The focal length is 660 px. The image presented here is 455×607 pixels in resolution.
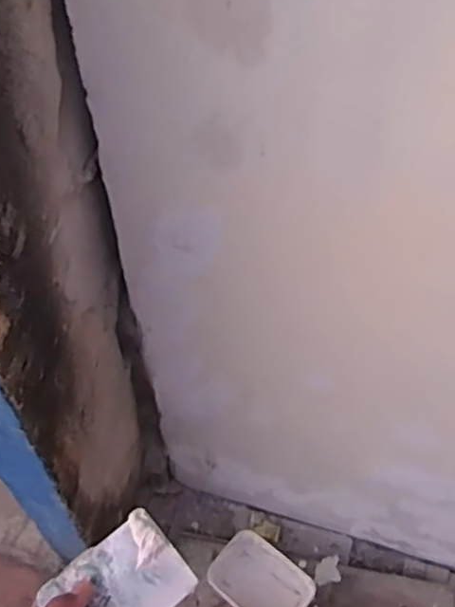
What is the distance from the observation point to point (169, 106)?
2.039 ft

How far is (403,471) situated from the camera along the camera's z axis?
1.14 meters

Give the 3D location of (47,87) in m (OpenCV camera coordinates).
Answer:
(-0.161, -0.193, 0.605)

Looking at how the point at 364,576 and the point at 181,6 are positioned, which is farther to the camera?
the point at 364,576

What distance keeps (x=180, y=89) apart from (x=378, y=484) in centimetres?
86.0

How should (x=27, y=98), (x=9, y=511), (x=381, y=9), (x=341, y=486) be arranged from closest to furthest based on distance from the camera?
(x=381, y=9)
(x=27, y=98)
(x=341, y=486)
(x=9, y=511)

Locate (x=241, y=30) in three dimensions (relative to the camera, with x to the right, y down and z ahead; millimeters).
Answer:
(11, -218, 539)

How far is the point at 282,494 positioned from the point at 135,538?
2.865ft

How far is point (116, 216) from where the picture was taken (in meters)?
0.78

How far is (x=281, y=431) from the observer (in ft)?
3.80

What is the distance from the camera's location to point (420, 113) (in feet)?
1.92

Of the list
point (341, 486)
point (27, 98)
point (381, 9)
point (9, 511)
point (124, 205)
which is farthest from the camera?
point (9, 511)

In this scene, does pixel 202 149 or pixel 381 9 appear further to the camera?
pixel 202 149

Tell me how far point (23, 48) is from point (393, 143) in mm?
332

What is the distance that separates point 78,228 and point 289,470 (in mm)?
725

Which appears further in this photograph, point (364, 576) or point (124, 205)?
point (364, 576)

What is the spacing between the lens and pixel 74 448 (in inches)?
36.06

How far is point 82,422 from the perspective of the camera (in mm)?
924

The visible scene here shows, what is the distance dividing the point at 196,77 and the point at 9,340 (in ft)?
1.01

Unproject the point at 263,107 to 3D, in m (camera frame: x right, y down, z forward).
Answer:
(0.033, -0.173, 0.592)

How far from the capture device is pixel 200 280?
820mm

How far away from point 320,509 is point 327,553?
11.9cm

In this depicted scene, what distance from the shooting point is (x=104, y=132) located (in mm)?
673
